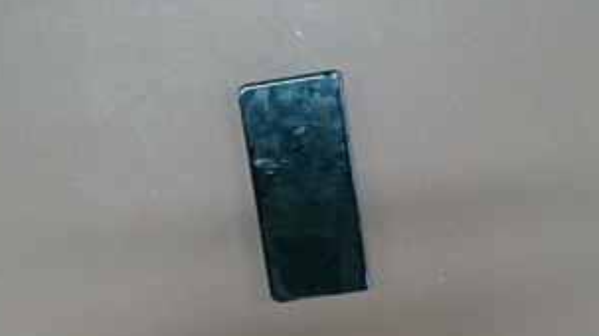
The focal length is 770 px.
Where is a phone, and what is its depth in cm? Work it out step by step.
Pixel: (291, 115)
Edges: (288, 79), (319, 296)
Size in the image = sqrt((319 - 288)^2 + (296 - 79)^2) = 219 px
True size ≈ 15.6 cm
Depth = focal length * true size / size in the image = 770 * 15.6 / 219 = 54.8 cm
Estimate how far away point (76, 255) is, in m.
0.56
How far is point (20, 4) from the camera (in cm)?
51.8
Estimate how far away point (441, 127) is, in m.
0.54
